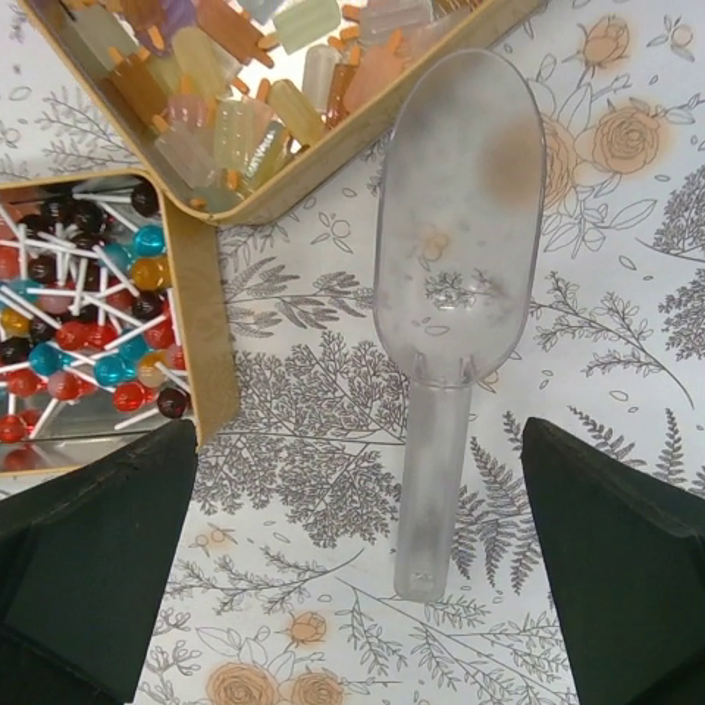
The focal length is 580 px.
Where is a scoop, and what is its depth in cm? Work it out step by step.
Position in the image: (463, 168)
Edges: (421, 601), (476, 50)
Span in pixels = √((476 - 421)² + (601 - 50)²) = 554 px
True span ≈ 23.6 cm
Distance from the camera = focal length × true span / span in pixels = 580 × 23.6 / 554 = 24.7 cm
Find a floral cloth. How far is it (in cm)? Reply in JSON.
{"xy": [679, 116], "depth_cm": 23.6}
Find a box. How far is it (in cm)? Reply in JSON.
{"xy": [388, 103], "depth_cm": 20.8}
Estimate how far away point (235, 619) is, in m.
0.300
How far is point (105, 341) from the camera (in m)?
0.263
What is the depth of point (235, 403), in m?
0.271
